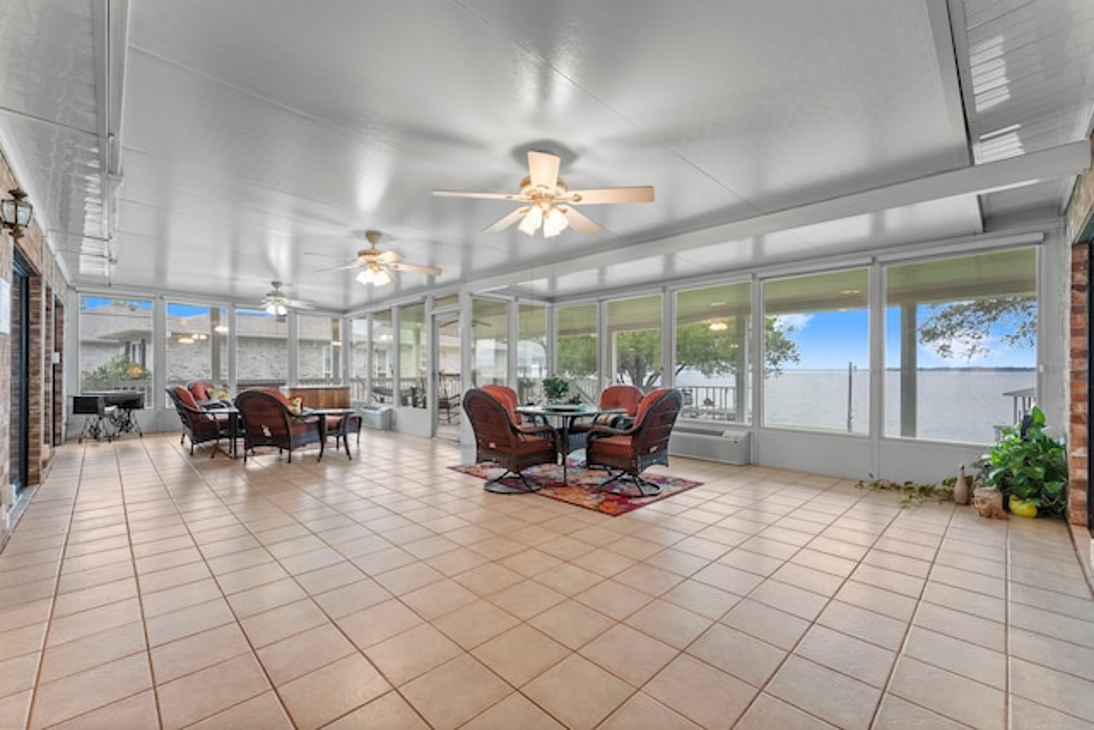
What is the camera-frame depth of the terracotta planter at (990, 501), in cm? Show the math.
Edge pixels: (972, 501), (1003, 501)
Physical span across the view ≈ 24.0 cm
Apparent span = 1003 - 972 = 31 px
Focal length ≈ 480 px
Distance from the camera = focal length · physical span / apparent span = 480 · 24.0 / 31 = 371.6 cm
